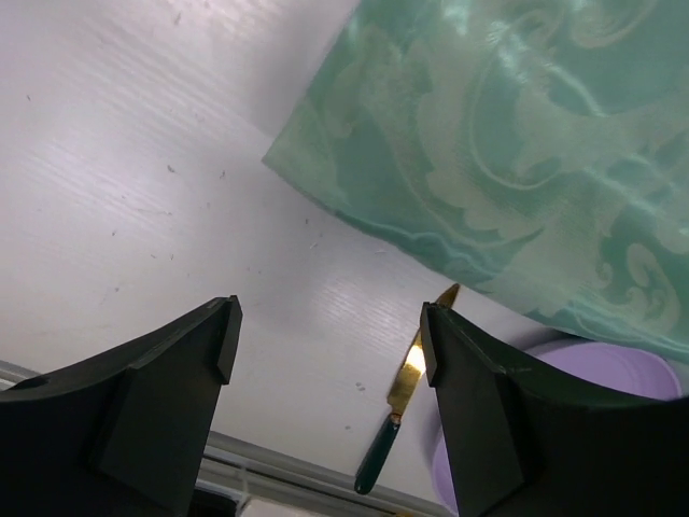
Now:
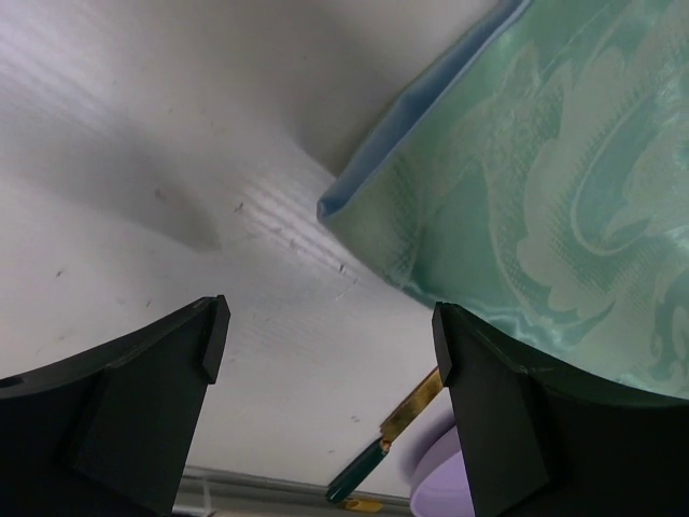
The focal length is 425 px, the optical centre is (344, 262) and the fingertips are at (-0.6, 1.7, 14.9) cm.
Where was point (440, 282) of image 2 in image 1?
[367, 208]
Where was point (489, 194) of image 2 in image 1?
[385, 135]
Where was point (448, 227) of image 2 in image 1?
[357, 162]
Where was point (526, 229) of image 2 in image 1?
[432, 164]
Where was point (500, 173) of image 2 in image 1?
[389, 119]
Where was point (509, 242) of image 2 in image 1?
[417, 174]
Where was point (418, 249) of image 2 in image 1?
[333, 174]
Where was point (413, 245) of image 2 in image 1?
[329, 171]
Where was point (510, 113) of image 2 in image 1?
[383, 75]
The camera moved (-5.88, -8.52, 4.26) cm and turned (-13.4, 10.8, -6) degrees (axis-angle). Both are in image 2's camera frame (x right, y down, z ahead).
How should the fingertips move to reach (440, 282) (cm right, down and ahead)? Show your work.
In image 1: (367, 208)
Lens distortion: small
Without the rotation = (367, 208) rotated by (13.4, -10.8, 6) degrees = (297, 100)
Parallax in y = 100 − 282 = -182 px
Pixels from centre = 100 − 262 = -162 px
Depth = (focal length × move down − pixels from centre × move ahead) / parallax = (425 × (-8.52) − (-162) × 4.26) / (-182) = (-3621 − (-690.12)) / (-182) = -2930.88 / (-182) = 16.1 cm
Right of the camera = (x − centre x) × depth / focal length = (440 − 344) × 16.1 / 425 = 3.6 cm
Down from the camera = (y − centre y) × depth / focal length = (282 − 262) × 16.1 / 425 = 0.8 cm
Offset = (right, down, depth) − fingertips = (3.6, 0.8, 16.1) − (-0.6, 1.7, 14.9) = (4.2, -0.9, 1.2) cm
Would the fingertips close on that exact spot? maybe
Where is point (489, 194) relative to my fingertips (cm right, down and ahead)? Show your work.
In image 1: (385, 135)
Lens distortion: small
Without the rotation = (385, 135) rotated by (13.4, -10.8, 6) degrees = (325, 18)
Parallax in y = 18 − 194 = -176 px
Pixels from centre = 18 − 262 = -244 px
Depth = (focal length × move down − pixels from centre × move ahead) / parallax = (425 × (-8.52) − (-244) × 4.26) / (-176) = (-3621 − (-1039.44)) / (-176) = -2581.56 / (-176) = 14.7 cm
Right of the camera = (x − centre x) × depth / focal length = (489 − 344) × 14.7 / 425 = 5.0 cm
Down from the camera = (y − centre y) × depth / focal length = (194 − 262) × 14.7 / 425 = -2.4 cm
Offset = (right, down, depth) − fingertips = (5.0, -2.4, 14.7) − (-0.6, 1.7, 14.9) = (5.6, -4.1, -0.2) cm
Would the fingertips close on that exact spot? no
